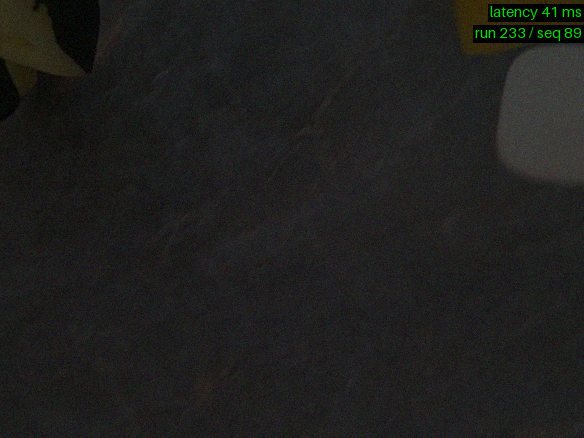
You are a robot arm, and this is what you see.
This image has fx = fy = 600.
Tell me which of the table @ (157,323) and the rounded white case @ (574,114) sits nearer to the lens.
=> The rounded white case
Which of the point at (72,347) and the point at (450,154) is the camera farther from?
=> The point at (72,347)
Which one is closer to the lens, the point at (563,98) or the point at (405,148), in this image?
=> The point at (563,98)
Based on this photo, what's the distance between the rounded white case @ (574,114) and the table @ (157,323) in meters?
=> 0.219 meters
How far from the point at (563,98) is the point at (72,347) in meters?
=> 0.285 meters
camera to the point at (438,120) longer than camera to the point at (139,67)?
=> No
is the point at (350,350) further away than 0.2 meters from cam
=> Yes
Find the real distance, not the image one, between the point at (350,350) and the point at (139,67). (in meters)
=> 0.162 meters
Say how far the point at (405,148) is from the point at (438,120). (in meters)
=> 0.017 meters
